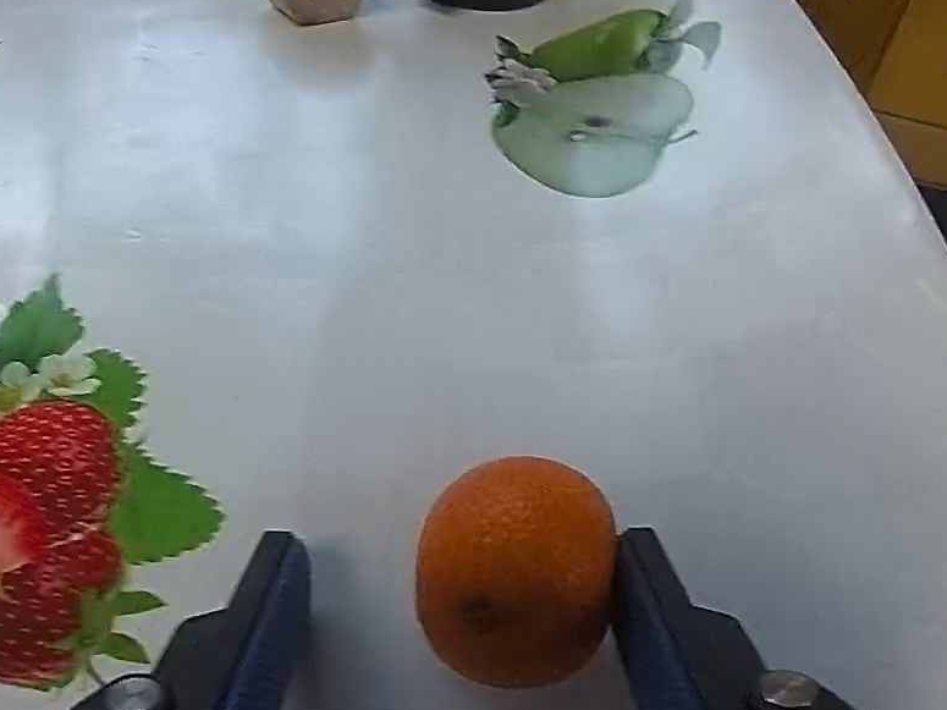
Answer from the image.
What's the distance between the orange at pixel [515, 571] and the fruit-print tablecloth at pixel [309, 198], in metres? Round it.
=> I get 0.12 m.
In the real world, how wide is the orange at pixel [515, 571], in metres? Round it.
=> 0.03 m, roughly.
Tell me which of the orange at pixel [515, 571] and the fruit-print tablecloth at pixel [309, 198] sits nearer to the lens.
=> The closer one is the orange.
